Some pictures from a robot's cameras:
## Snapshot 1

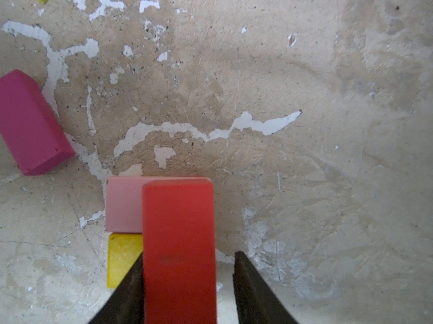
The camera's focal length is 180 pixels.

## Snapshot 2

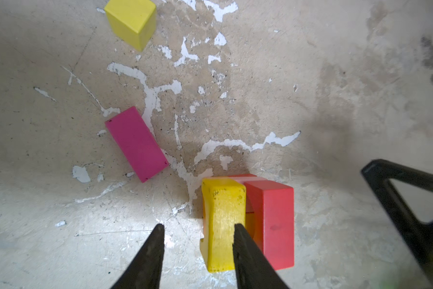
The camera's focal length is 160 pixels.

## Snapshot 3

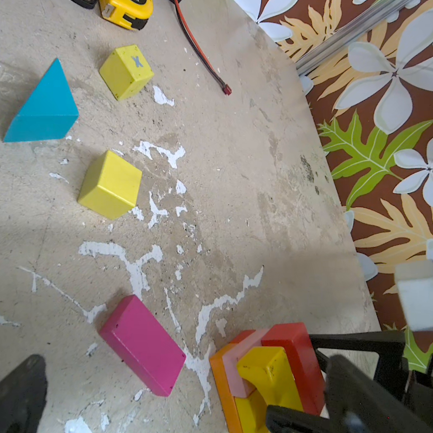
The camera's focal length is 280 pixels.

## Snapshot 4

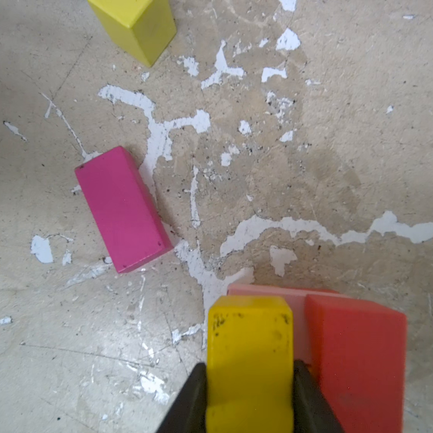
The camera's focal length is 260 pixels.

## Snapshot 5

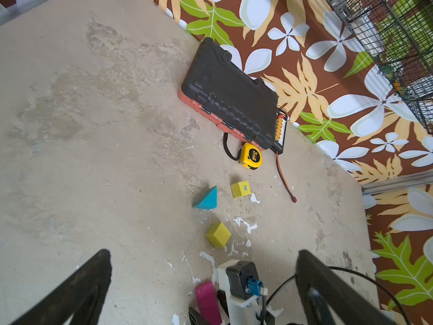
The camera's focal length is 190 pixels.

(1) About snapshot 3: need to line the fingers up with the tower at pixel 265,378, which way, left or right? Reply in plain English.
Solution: Going by the photo, right.
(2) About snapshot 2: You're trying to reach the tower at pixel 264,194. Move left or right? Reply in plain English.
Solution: The answer is right.
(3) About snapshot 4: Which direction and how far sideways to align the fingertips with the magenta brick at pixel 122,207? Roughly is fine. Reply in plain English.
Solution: 0.07m to the left, more or less.
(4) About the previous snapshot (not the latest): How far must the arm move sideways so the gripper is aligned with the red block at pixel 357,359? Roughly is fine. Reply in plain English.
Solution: My estimate is 0.04m to the right.
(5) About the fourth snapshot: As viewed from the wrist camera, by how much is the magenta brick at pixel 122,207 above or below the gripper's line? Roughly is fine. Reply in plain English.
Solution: Offset is 0.03m up.
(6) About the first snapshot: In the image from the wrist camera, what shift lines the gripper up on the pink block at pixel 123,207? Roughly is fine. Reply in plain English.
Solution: 0.04m to the left and 0.02m up, then it's aligned.
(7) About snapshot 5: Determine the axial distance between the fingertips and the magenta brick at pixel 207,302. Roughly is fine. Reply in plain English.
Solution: 0.12m ahead.
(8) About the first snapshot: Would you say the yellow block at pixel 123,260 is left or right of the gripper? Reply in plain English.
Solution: It's left for the yellow block at pixel 123,260.
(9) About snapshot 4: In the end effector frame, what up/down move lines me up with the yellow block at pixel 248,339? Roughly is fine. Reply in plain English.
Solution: Roughly 0.02m up.
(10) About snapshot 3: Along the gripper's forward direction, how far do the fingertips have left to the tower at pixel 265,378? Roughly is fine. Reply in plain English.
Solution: The tower at pixel 265,378 is 0.07m ahead.
